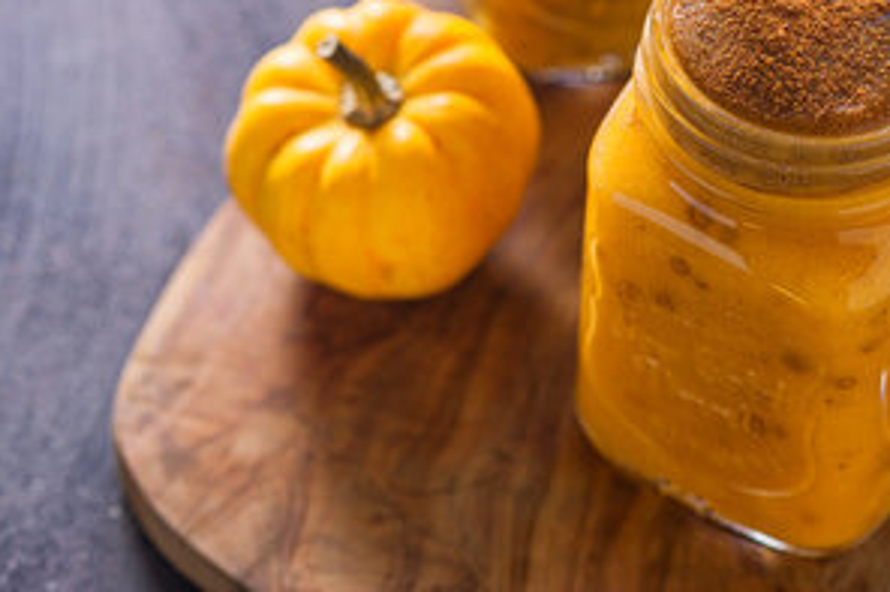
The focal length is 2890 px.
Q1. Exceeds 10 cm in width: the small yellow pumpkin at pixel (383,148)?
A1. No.

